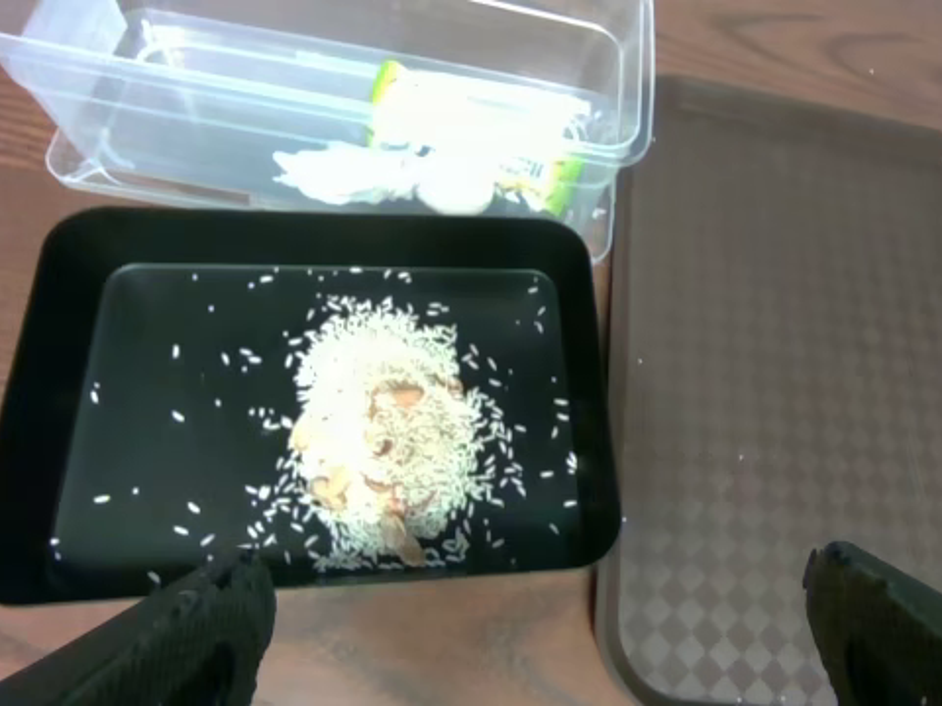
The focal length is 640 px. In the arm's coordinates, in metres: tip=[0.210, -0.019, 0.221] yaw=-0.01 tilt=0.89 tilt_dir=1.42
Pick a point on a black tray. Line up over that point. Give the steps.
Black tray: at (148, 273)
Where the gripper would land: (442, 621)
Error right in the image ≈ -0.173 m
Error up in the image ≈ 0.172 m
Image right, in the arm's axes = (cos(yaw), sin(yaw)) = (cos(-0.01), sin(-0.01)) = (1.000, -0.010)
Image up, in the arm's axes = (-sin(yaw), cos(yaw)) = (0.010, 1.000)
Move = error right * image right + error up * image up = -0.173 * (1.000, -0.010) + 0.172 * (0.010, 1.000) = (-0.171, 0.174) m
Target = tip + move = (0.210, -0.019) + (-0.171, 0.174) = (0.039, 0.155) m
Distance to move = sqrt((-0.171)^2 + 0.174^2) = 0.244 m
Lined up already (within 0.02 m)? 0.244 >= 0.02, so no
